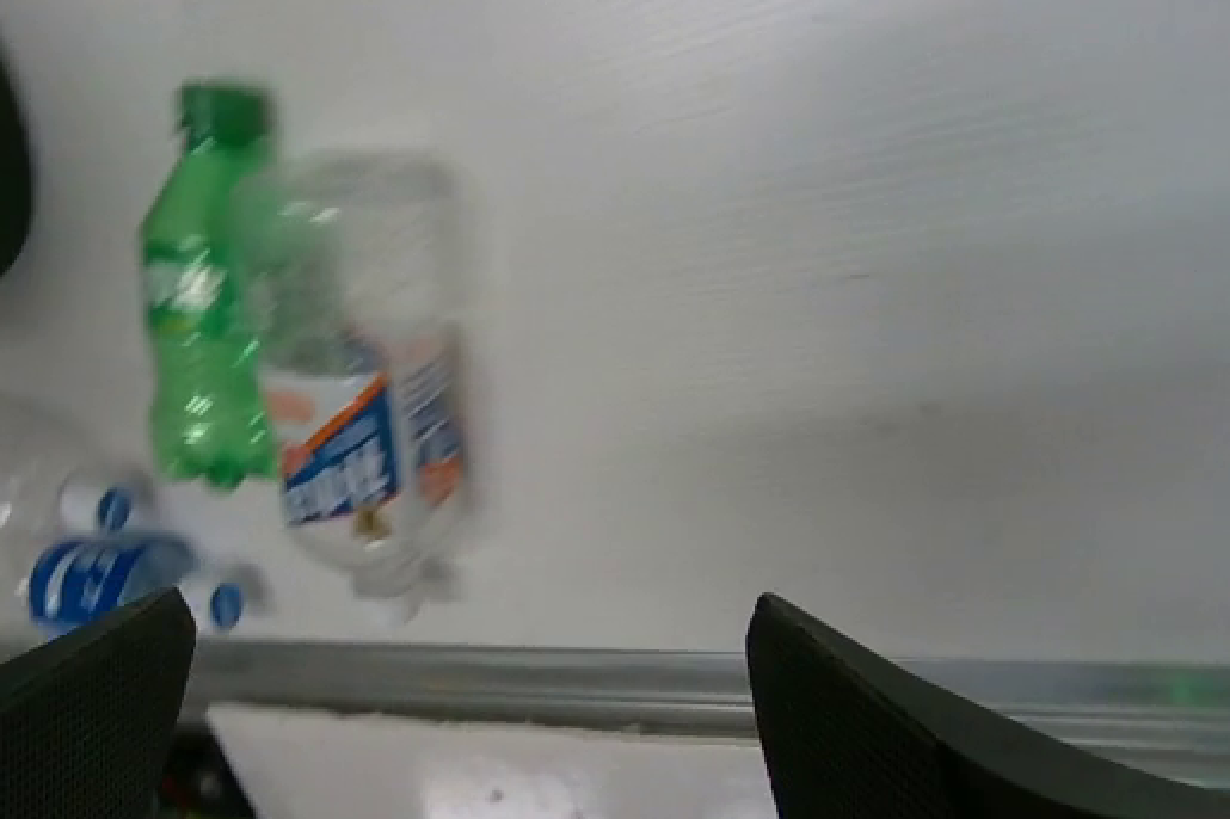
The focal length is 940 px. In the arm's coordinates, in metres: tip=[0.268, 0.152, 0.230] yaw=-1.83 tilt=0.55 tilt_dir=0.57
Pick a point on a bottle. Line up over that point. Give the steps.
Bottle: at (211, 435)
Going straight down, the gripper lands at: (748, 256)
Gap right in the picture ≈ -0.201 m
Gap up in the picture ≈ -0.088 m
Picture right, in the arm's axes = (cos(yaw), sin(yaw)) = (cos(-1.83), sin(-1.83)) = (-0.256, -0.967)
Picture up, in the arm's axes = (-sin(yaw), cos(yaw)) = (0.967, -0.256)
Move = gap right × picture right + gap up × picture up = -0.201 × (-0.256, -0.967) + (-0.088) × (0.967, -0.256) = (-0.034, 0.217) m
New position = tip + move = (0.268, 0.152) + (-0.034, 0.217) = (0.234, 0.369) m
Length of the move = √((-0.034)² + 0.217²) = 0.220 m
Lined up to begin with (within 0.02 m)? 0.220 ≥ 0.02, so no
